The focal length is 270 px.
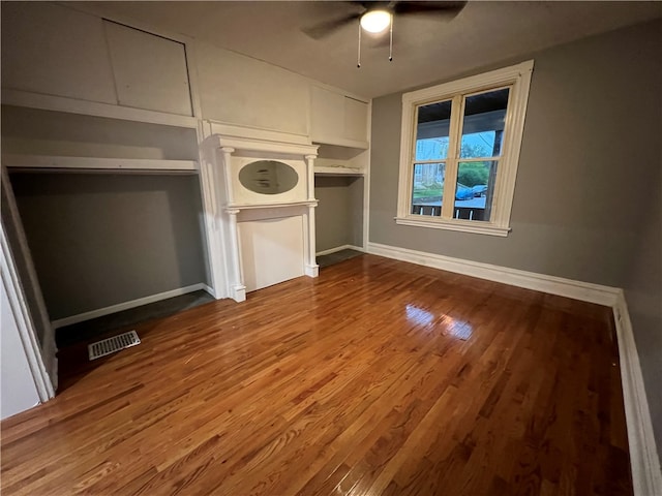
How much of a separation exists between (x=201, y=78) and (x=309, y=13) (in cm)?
116

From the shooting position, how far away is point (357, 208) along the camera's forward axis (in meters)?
4.70

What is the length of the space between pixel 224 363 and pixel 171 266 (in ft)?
5.13

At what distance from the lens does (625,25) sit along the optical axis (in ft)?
7.41

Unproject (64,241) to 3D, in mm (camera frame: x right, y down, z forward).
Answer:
(-2324, -59, 2316)

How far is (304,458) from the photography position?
48.6 inches

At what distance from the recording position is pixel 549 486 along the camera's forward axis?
43.5 inches

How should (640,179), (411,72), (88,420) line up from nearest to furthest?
(88,420) < (640,179) < (411,72)

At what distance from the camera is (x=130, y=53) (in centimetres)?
215

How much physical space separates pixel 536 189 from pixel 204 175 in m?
3.51

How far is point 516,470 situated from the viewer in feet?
3.83

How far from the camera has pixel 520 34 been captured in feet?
7.83

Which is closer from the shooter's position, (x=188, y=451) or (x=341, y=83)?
(x=188, y=451)

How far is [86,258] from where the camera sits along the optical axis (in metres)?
2.43

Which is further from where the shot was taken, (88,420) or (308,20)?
(308,20)

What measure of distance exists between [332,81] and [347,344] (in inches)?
126

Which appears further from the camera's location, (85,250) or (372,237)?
(372,237)

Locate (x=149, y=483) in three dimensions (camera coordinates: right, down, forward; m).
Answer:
(-0.78, 1.01, 1.14)

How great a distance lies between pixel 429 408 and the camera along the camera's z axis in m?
1.50

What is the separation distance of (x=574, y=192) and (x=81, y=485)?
13.6ft

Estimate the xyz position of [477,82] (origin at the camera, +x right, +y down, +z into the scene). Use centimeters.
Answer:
(171, -194, 311)

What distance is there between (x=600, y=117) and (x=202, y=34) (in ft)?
12.2

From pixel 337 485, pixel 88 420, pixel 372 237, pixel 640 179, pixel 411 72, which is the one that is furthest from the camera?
pixel 372 237
